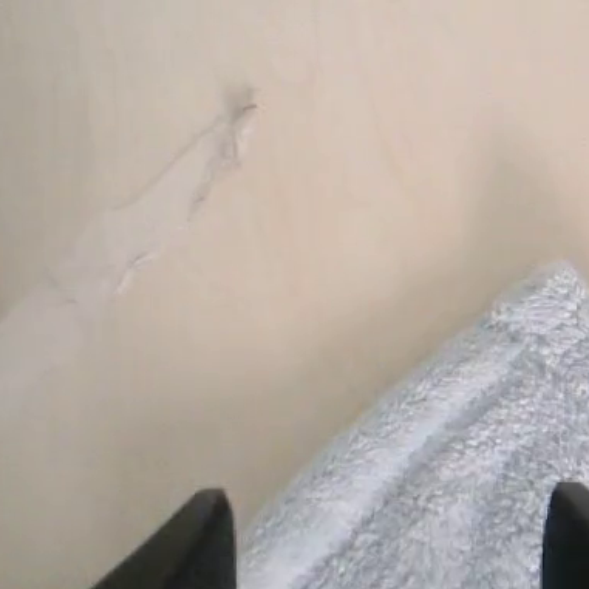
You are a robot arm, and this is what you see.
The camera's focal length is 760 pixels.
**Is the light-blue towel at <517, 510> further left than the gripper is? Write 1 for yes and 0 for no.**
0

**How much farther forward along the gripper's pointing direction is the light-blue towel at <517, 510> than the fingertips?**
About 54 millimetres.

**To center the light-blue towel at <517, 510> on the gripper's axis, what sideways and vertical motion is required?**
31 millimetres right / 29 millimetres down.

